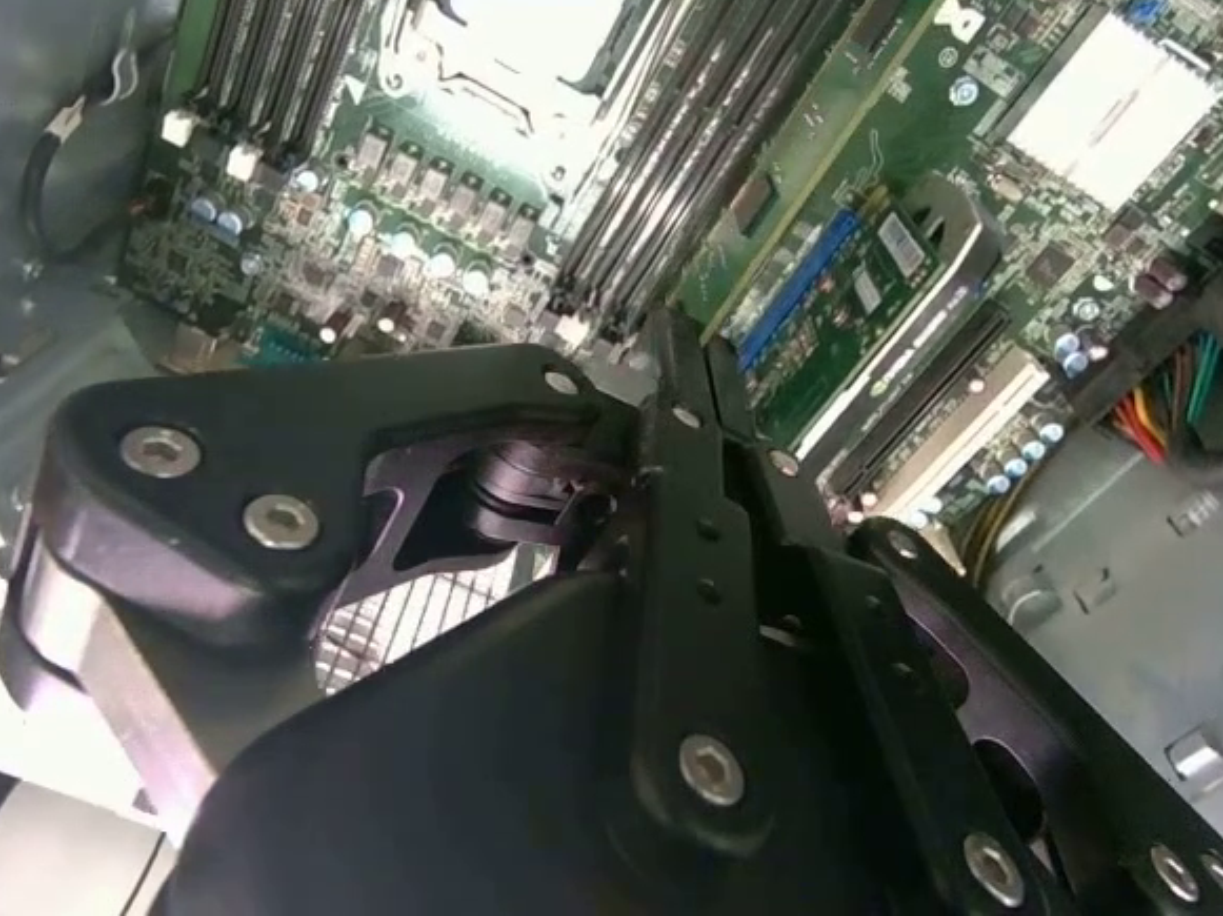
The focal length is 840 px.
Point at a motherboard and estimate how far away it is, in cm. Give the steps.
Pixel: (912, 148)
Edges: (150, 214), (1209, 214)
Span in pixels = 1209 - 150 = 1059 px
True span ≈ 34.6 cm
Distance = focal length · true span / span in pixels = 840 · 34.6 / 1059 = 27.4 cm
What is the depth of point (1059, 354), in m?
0.282
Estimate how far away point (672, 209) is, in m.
0.267
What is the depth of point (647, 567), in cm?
8.6
